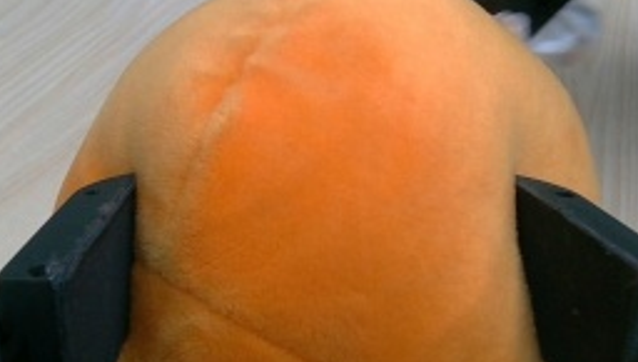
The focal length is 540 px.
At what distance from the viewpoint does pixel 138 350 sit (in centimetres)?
8.4

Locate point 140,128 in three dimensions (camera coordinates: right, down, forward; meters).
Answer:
(-0.031, -0.009, 0.091)

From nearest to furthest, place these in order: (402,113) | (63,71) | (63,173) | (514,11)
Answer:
(402,113)
(514,11)
(63,173)
(63,71)

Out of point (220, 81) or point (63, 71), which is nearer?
point (220, 81)

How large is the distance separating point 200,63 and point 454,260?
0.167 feet

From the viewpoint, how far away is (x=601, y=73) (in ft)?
0.909

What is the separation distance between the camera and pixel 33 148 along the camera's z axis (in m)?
0.202

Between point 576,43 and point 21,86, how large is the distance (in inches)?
8.54

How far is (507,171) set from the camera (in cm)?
9.0

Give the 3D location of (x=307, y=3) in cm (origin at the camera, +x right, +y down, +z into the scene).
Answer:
(-0.2, -3.0, 9.0)

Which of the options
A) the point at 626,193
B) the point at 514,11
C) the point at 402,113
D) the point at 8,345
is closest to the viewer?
the point at 8,345

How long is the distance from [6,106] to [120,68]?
52mm

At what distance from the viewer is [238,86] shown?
8.4cm

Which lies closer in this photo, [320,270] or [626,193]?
[320,270]

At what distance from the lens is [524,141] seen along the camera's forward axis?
9.8cm

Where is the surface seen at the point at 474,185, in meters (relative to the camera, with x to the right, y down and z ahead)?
(0.023, 0.001, 0.083)

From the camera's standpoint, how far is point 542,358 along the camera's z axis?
0.087 meters

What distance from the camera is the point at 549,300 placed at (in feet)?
0.278

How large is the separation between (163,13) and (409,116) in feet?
0.770

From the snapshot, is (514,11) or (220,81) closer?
(220,81)

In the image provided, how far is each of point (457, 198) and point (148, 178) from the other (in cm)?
4.9

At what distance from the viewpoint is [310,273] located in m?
0.078
